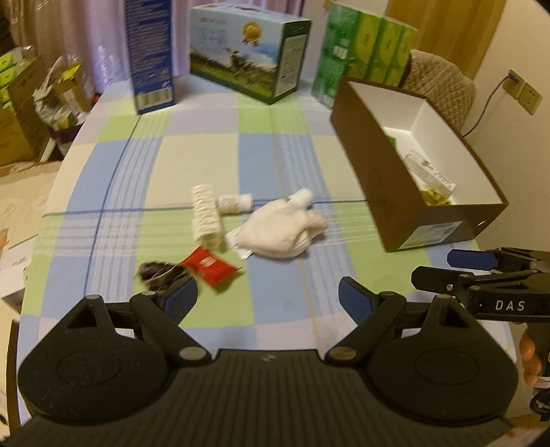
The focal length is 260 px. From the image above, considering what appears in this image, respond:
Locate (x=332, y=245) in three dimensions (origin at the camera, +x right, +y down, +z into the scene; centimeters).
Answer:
(9.1, 3.9, 36.2)

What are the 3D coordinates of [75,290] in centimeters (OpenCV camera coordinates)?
(-25.9, 9.7, 26.1)

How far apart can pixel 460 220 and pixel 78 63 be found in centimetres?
135.4

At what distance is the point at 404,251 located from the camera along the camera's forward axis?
370 millimetres

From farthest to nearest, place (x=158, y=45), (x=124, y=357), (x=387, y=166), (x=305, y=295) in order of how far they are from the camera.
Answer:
(x=158, y=45) > (x=387, y=166) > (x=305, y=295) > (x=124, y=357)

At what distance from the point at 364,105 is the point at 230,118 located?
0.271 metres

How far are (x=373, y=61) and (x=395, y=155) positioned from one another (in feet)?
1.124

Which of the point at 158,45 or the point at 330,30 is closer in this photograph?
the point at 158,45

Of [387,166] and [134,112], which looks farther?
[134,112]

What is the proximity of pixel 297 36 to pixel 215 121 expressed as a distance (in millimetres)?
263

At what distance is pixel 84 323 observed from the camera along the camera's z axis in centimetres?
7.0

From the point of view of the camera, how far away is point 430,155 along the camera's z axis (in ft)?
1.724

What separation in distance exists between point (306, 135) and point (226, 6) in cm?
38.9

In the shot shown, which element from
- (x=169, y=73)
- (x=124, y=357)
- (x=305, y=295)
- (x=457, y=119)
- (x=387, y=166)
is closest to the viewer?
(x=124, y=357)

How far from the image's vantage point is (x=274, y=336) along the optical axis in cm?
27.6

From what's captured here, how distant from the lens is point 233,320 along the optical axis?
28.1cm

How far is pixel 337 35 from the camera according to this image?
17.67 inches

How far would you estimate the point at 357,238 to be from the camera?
0.374 m

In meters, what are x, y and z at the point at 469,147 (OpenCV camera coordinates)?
(0.417, -0.148, 0.398)

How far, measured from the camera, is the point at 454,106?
715 millimetres

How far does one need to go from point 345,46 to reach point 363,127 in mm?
219

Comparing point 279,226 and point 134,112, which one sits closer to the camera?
point 279,226

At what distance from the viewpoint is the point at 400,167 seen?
317mm
